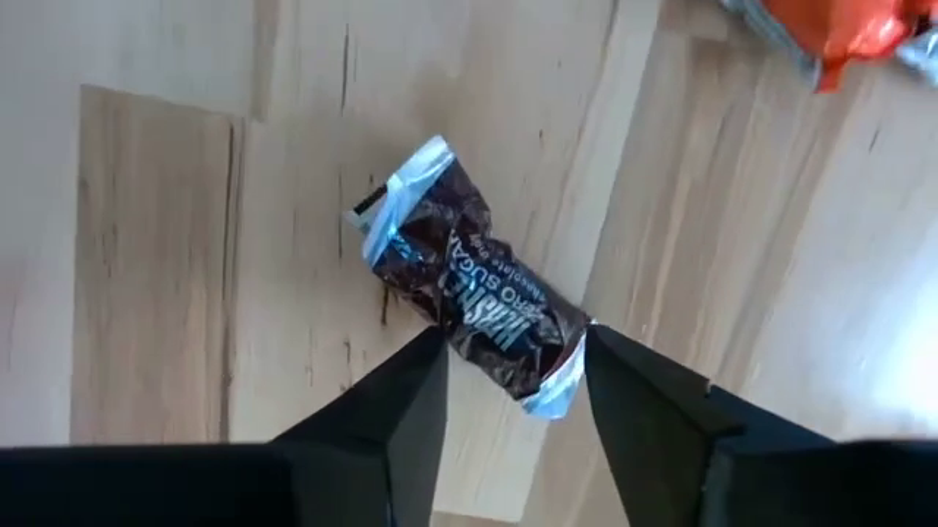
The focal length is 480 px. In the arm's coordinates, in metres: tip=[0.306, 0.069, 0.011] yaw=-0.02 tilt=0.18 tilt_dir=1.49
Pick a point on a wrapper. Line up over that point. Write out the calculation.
Wrapper: at (450, 270)
Going straight down, the gripper lands at: (523, 344)
Offset right in the image ≈ -0.016 m
Offset up in the image ≈ 0.018 m
Image right, in the arm's axes = (cos(yaw), sin(yaw)) = (cos(-0.02), sin(-0.02)) = (1.000, -0.020)
Image up, in the arm's axes = (-sin(yaw), cos(yaw)) = (0.020, 1.000)
Move = offset right × image right + offset up × image up = -0.016 × (1.000, -0.020) + 0.018 × (0.020, 1.000) = (-0.016, 0.018) m
Target = tip + move = (0.306, 0.069) + (-0.016, 0.018) = (0.290, 0.087) m
Distance to move = √((-0.016)² + 0.018²) = 0.024 m
Lined up already (within 0.02 m)? 0.024 ≥ 0.02, so no
